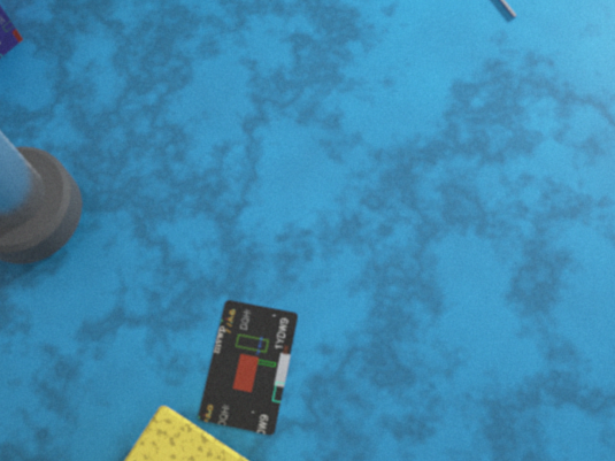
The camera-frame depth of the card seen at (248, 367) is 53.4 cm.
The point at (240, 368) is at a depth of 53.4 cm.
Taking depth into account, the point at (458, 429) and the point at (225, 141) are 27.2 cm apart.
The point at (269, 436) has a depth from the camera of 51.9 cm.
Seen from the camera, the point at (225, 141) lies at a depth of 59.5 cm.
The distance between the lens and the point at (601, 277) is 54.8 cm.
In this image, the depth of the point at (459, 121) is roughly 59.4 cm.
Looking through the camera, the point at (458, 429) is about 51.7 cm away.
